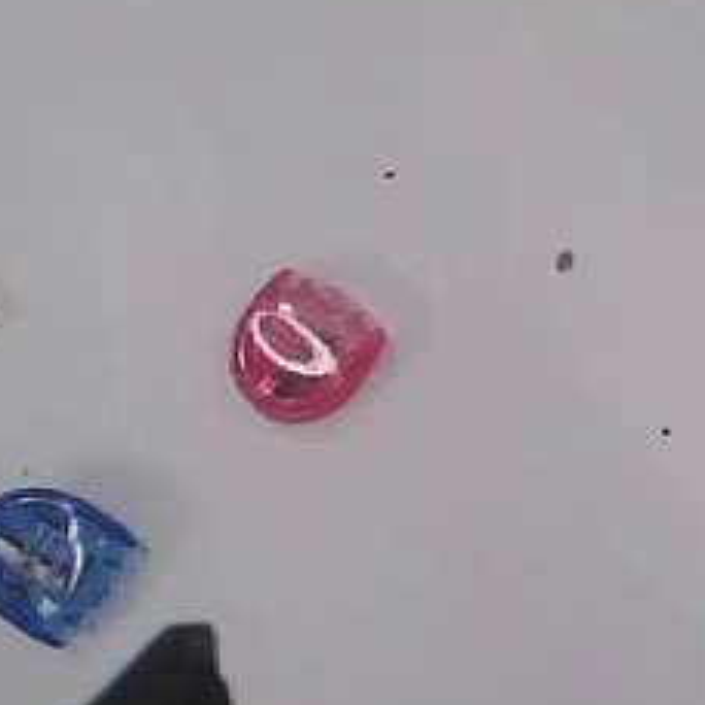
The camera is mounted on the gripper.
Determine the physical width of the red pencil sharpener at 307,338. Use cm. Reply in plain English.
To fit around the red pencil sharpener at 307,338, the fingers should spread 3.8 cm.
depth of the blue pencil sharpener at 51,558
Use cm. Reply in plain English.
Relative to the camera, the blue pencil sharpener at 51,558 sits at a depth of 40.8 cm.
